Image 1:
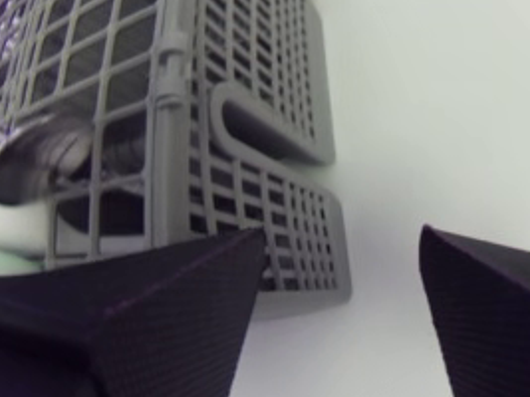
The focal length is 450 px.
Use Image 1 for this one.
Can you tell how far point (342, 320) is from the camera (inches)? 7.5 in
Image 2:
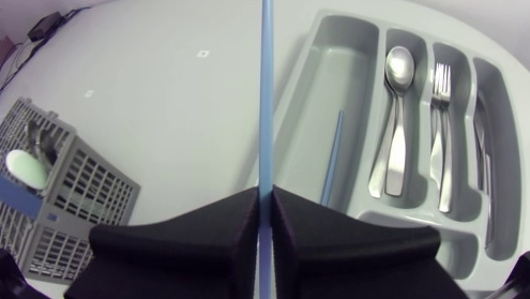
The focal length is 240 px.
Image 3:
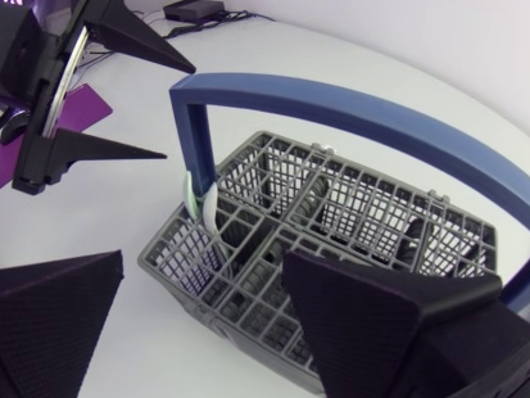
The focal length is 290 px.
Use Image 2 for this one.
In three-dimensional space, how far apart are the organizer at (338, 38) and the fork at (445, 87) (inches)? 6.4 in
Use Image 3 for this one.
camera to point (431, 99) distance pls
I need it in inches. 18.6 in
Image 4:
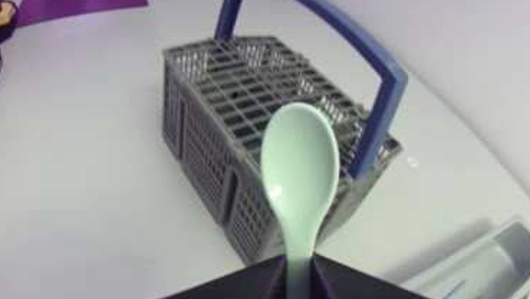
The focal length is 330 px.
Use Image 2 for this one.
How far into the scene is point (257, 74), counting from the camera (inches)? 12.3 in
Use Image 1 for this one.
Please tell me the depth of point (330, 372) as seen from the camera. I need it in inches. 7.5 in
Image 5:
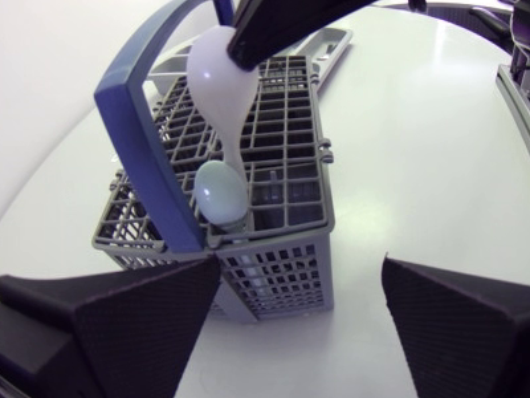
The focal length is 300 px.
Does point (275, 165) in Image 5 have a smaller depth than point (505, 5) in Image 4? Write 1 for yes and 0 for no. 1
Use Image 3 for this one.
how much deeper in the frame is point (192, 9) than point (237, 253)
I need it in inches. 24.0 in
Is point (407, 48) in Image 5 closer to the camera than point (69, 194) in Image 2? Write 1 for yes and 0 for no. 0
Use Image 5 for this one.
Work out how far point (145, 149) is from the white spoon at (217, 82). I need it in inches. 1.5 in
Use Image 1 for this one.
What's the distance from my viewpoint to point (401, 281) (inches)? 7.1 in
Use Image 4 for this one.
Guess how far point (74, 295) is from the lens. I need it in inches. 9.3 in
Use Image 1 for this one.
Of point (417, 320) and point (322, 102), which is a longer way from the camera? point (322, 102)
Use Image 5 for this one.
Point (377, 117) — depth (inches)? 15.0 in
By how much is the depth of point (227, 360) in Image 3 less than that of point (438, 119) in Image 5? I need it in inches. 4.7 in
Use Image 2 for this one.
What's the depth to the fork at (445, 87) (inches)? 9.8 in
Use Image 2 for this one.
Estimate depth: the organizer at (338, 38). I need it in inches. 11.8 in
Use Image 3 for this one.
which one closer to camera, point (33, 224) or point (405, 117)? point (405, 117)
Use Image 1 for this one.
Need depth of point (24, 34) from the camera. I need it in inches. 6.0 in
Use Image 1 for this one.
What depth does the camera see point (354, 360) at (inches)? 7.3 in
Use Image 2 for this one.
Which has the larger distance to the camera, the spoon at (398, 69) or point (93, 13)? point (93, 13)
